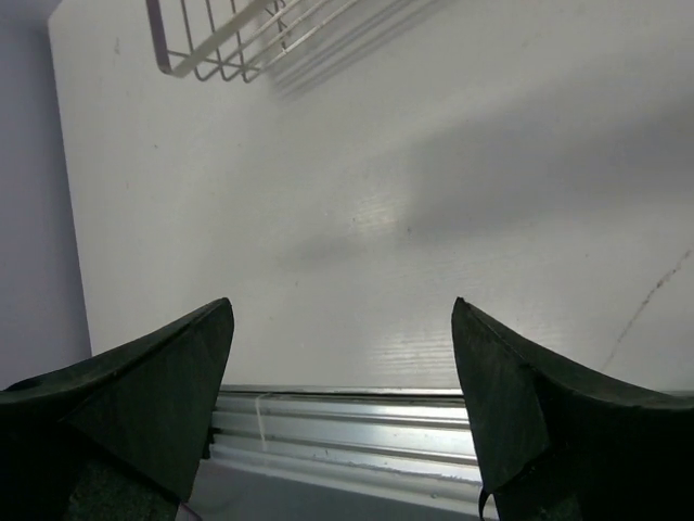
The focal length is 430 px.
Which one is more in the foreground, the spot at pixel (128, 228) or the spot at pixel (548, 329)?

The spot at pixel (548, 329)

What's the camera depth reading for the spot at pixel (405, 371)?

About 381 mm

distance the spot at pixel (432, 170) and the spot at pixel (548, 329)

About 152 mm

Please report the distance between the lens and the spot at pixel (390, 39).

About 367 mm

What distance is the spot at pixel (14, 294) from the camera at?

About 737 mm

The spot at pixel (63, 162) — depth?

About 831 mm

